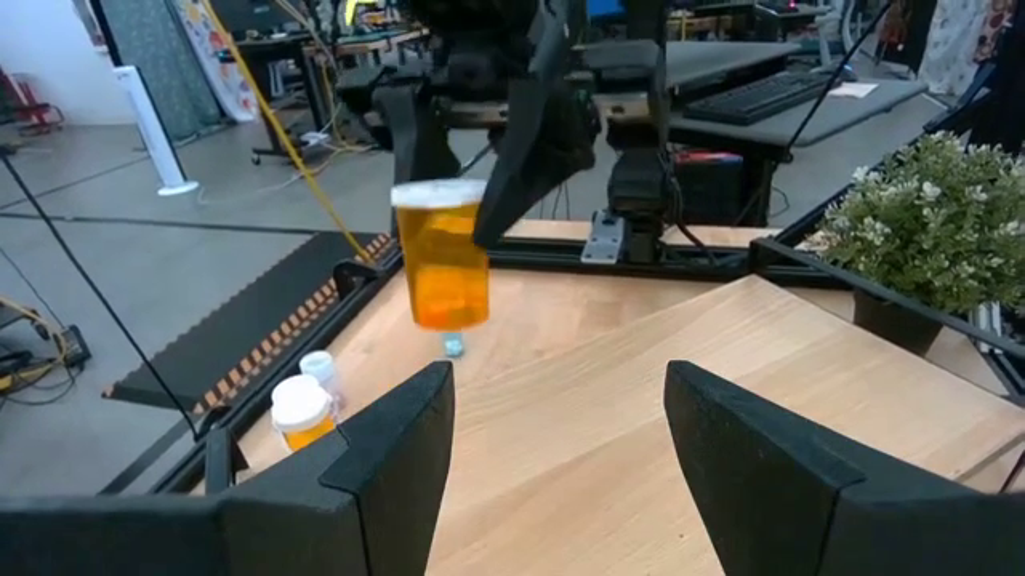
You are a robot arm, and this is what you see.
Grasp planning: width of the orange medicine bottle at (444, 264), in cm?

3.8 centimetres

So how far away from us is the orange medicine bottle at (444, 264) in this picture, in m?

0.236 metres

